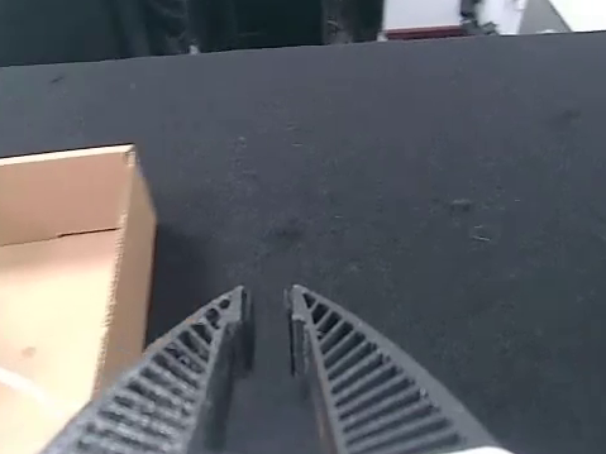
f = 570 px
What's the straight distance from the cardboard box @ (138,243) over to the point at (196,348) in millimeters? Use a full sentence. -> As the crow flies, the cardboard box @ (138,243) to the point at (196,348) is 138 millimetres.
Can you tell how far the cardboard box @ (138,243) is from the camera in millimeters? Use a full sentence. -> The distance from the camera to the cardboard box @ (138,243) is 241 millimetres.
i need the depth for the point at (352,263)
(Unit: millimeters) Use a full sentence. -> The point at (352,263) is at a depth of 260 millimetres.
In this picture, how far from the camera is the point at (334,363) in millimeters? Use a full sentence. -> Along the camera's viewing axis, the point at (334,363) is 111 millimetres out.
